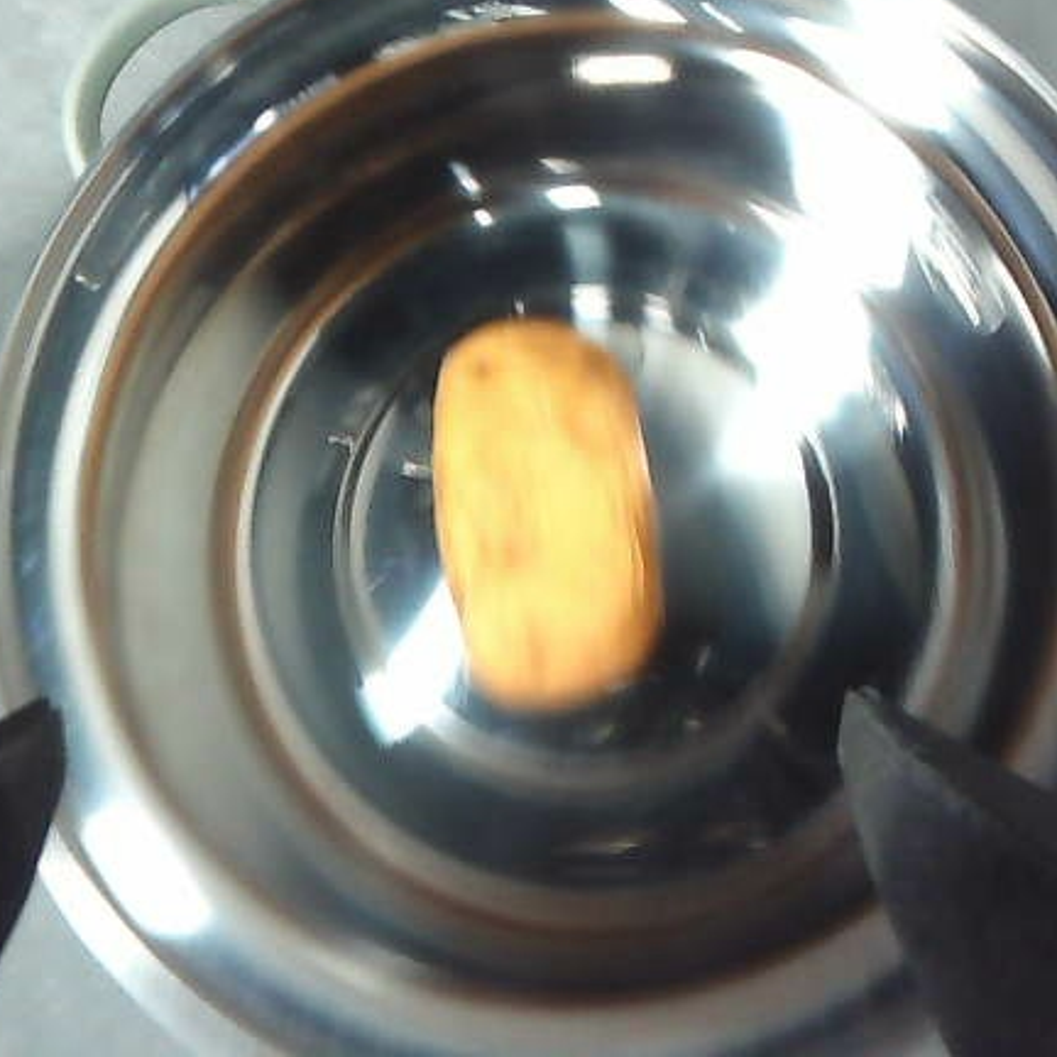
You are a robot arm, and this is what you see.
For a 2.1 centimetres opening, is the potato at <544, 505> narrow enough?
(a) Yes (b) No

b

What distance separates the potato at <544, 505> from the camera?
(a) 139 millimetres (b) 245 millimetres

b

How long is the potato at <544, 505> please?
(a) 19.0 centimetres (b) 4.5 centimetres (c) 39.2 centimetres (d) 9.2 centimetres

d

